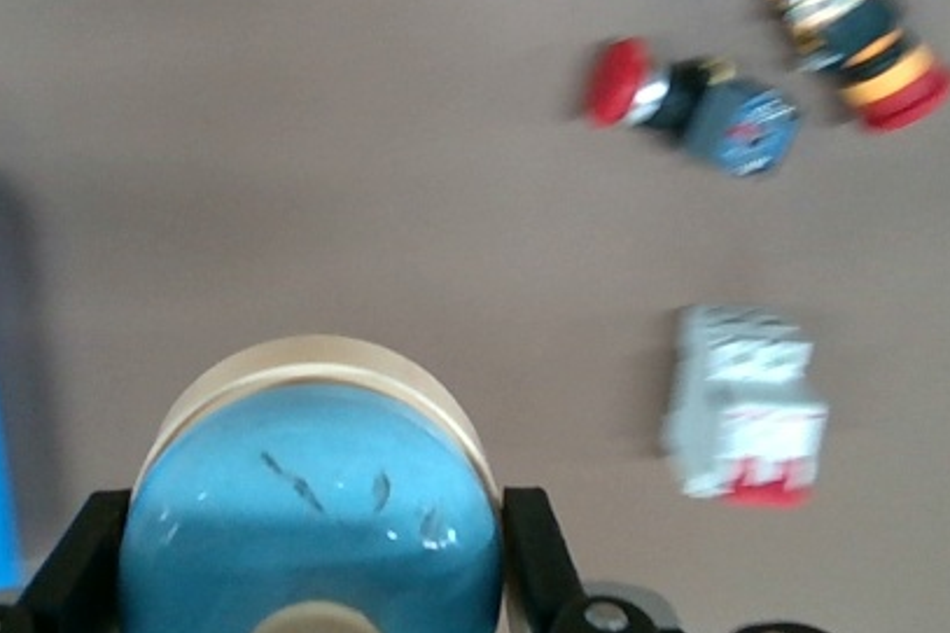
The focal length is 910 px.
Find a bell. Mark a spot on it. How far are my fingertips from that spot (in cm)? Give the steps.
Where the fingertips would meet: pixel (316, 526), depth ≈ 16.4 cm
Bell: pixel (309, 578), depth ≈ 11.9 cm
Forward = object depth − fingertip depth = 11.9 − 16.4 = -4.5 cm
Right of the fingertips ≈ 0.2 cm
Down from the fingertips ≈ -1.0 cm
Total distance = √(forward² + right² + down²) = √((-4.5)² + 0.2² + (-1.0)²) = 4.6 cm
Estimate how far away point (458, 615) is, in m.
0.125
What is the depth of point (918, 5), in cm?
37.6
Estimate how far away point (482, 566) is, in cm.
12.9
